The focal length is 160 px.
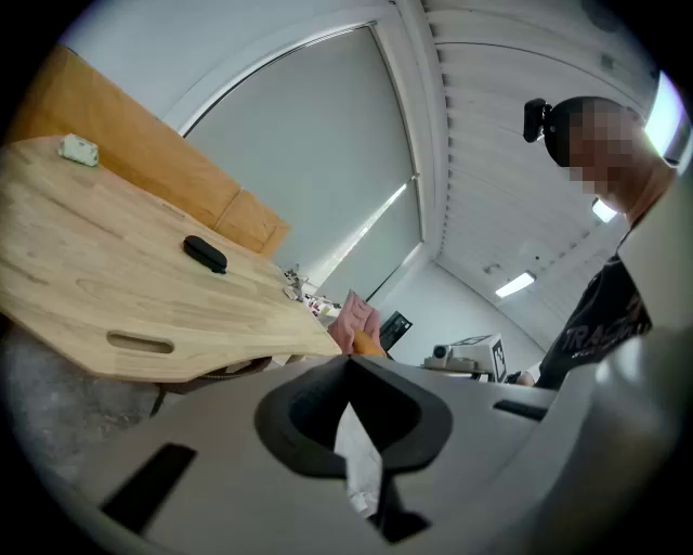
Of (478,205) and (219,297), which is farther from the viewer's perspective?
(478,205)

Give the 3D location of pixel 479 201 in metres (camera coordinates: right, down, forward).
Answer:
(1.868, -1.062, 1.816)

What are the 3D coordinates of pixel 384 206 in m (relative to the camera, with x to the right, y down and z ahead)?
(0.476, -0.875, 1.933)

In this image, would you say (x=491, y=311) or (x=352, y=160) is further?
(x=491, y=311)

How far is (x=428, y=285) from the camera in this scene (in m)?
3.655

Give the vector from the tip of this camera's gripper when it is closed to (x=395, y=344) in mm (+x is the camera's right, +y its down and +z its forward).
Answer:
(1036, 1412, 3164)

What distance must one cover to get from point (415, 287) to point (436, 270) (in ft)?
2.528

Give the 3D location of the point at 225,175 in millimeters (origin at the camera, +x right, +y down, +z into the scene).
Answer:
(-572, -477, 591)

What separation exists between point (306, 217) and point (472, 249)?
3.138 meters

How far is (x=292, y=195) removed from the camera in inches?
44.57

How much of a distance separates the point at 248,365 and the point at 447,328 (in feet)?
13.148

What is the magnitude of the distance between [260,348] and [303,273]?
4.577 ft

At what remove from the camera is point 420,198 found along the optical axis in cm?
228.0

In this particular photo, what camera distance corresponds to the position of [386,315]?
3504mm

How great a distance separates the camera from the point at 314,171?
3.669 ft

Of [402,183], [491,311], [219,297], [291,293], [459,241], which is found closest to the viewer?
[219,297]

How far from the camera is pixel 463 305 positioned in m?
3.411

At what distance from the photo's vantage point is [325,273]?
6.443ft

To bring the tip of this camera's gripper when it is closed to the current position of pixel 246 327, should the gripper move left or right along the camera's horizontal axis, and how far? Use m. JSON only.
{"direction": "left", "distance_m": 0.274}

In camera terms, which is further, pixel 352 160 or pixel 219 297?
pixel 352 160

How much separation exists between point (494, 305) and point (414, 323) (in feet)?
7.371

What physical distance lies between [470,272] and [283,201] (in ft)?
13.814

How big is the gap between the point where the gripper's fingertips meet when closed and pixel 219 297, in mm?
453

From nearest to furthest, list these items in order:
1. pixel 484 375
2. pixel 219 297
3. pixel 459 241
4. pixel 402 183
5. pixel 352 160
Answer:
pixel 484 375, pixel 219 297, pixel 352 160, pixel 402 183, pixel 459 241

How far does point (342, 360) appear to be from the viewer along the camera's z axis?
98mm

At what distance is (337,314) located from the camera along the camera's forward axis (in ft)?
7.311

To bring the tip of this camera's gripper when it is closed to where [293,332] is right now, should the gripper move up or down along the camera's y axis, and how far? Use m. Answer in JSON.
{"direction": "down", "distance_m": 0.147}
